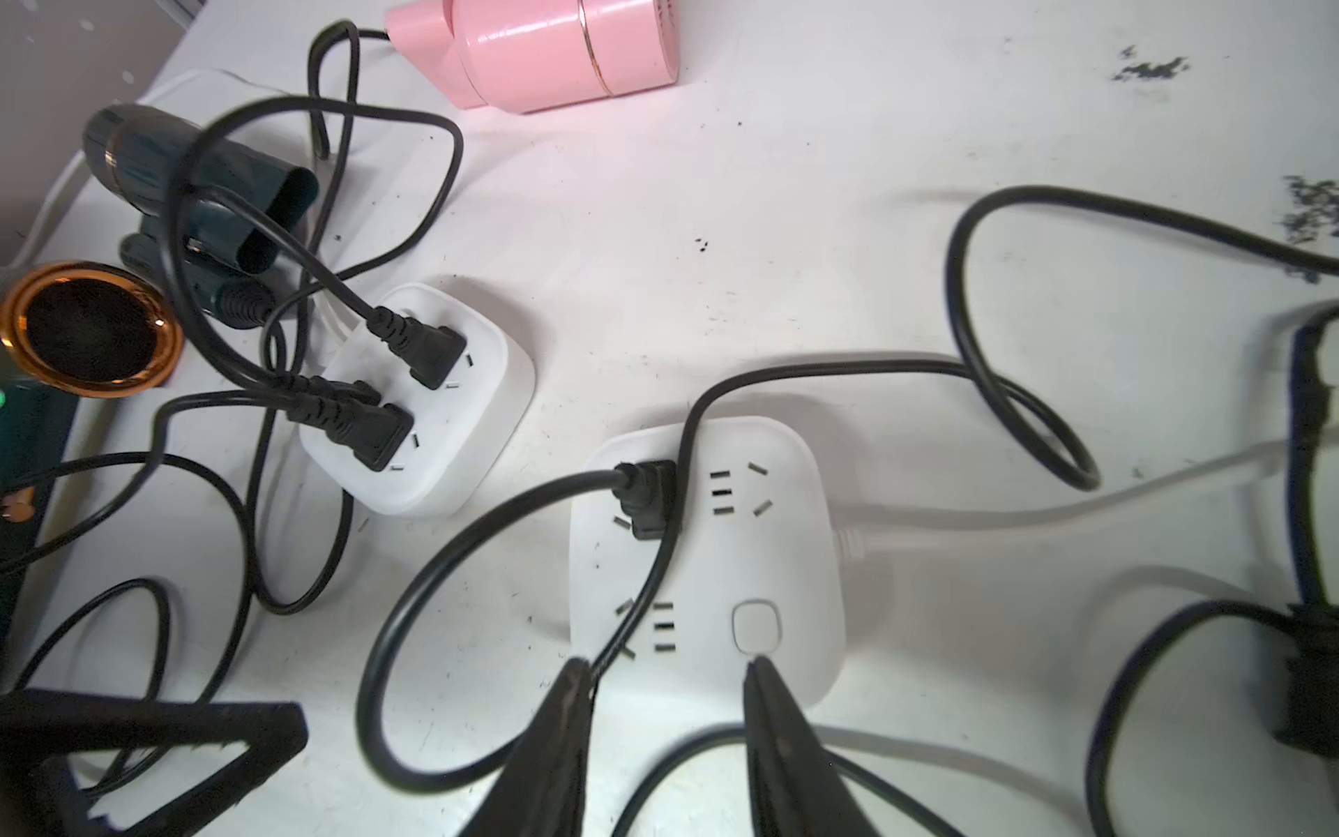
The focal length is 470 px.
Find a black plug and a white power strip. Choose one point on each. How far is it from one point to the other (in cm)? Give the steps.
Black plug: pixel (429, 347), depth ≈ 20.9 cm
White power strip: pixel (467, 413), depth ≈ 21.1 cm
Gap in the image plane ≈ 3.2 cm
Depth gap = 21.1 - 20.9 = 0.2 cm
Distance = √(gap in the image plane² + depth gap²) = √(3.2² + 0.2²) = 3.2 cm
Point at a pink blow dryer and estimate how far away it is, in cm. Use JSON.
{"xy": [523, 56], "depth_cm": 25.8}
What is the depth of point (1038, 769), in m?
0.153
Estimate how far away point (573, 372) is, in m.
0.239
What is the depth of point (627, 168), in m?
0.274
